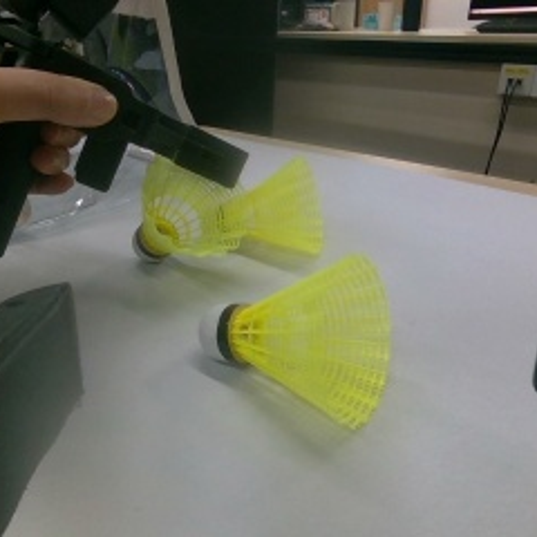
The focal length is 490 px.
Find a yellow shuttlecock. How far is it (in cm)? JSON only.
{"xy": [332, 356], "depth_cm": 20.7}
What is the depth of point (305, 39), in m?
1.785
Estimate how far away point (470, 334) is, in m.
0.238
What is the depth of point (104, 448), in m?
0.182
